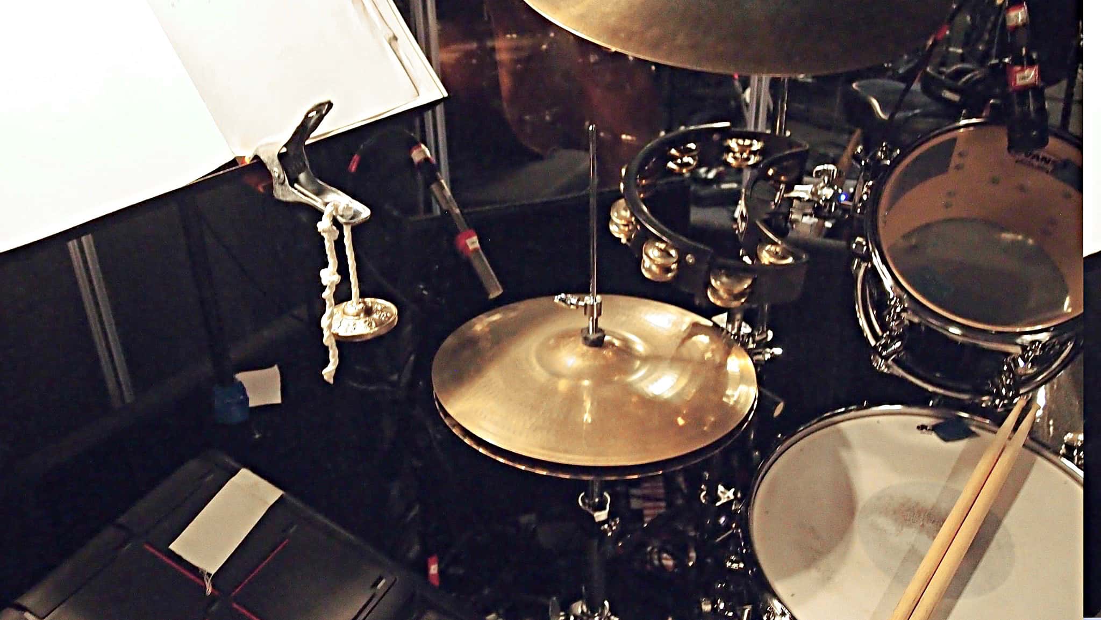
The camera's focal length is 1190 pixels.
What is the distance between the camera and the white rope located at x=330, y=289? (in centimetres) approx. 113.0 centimetres
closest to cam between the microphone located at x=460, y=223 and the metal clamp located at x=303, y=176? the metal clamp
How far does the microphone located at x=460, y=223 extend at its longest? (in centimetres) approx. 21.7 centimetres
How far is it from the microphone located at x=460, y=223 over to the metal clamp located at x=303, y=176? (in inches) approx. 17.7 inches
